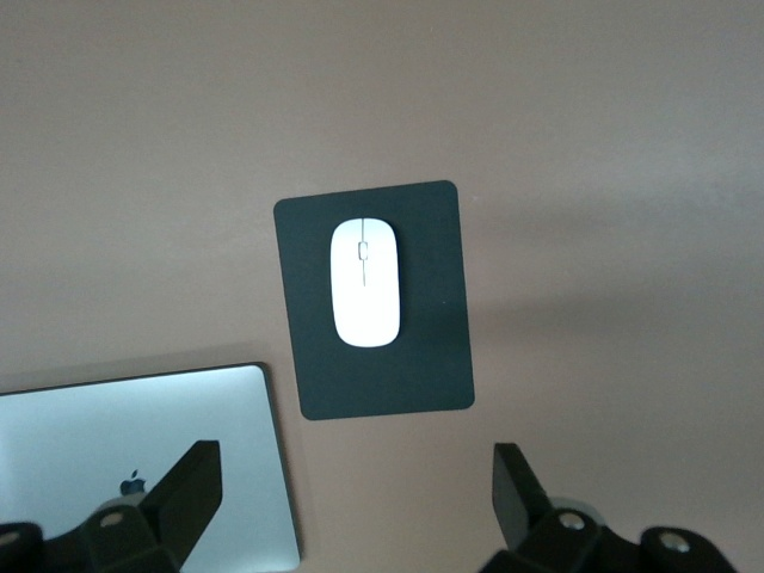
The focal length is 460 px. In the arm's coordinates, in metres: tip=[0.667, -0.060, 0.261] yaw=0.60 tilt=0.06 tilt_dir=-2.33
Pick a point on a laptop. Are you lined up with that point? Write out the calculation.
Laptop: at (84, 447)
Spot straight below the gripper: (391, 333)
Gap right in the image ≈ -0.304 m
Gap up in the image ≈ -0.113 m
Image right, in the arm's axes = (cos(yaw), sin(yaw)) = (cos(0.60), sin(0.60)) = (0.825, 0.565)
Image up, in the arm's axes = (-sin(yaw), cos(yaw)) = (-0.565, 0.825)
Move = gap right × image right + gap up × image up = -0.304 × (0.825, 0.565) + (-0.113) × (-0.565, 0.825) = (-0.187, -0.265) m
New position = tip + move = (0.667, -0.060) + (-0.187, -0.265) = (0.480, -0.325) m
Distance to move = √((-0.187)² + (-0.265)²) = 0.324 m
Lined up (within 0.02 m)? 0.324 ≥ 0.02, so no
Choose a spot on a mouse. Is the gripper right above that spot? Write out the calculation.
Mouse: at (364, 245)
Spot straight below the gripper: (391, 333)
Gap right in the image ≈ -0.020 m
Gap up in the image ≈ 0.078 m
Image right, in the arm's axes = (cos(yaw), sin(yaw)) = (cos(0.60), sin(0.60)) = (0.825, 0.565)
Image up, in the arm's axes = (-sin(yaw), cos(yaw)) = (-0.565, 0.825)
Move = gap right × image right + gap up × image up = -0.020 × (0.825, 0.565) + 0.078 × (-0.565, 0.825) = (-0.061, 0.053) m
New position = tip + move = (0.667, -0.060) + (-0.061, 0.053) = (0.606, -0.007) m
Distance to move = √((-0.061)² + 0.053²) = 0.081 m
Lined up (within 0.02 m)? 0.081 ≥ 0.02, so no
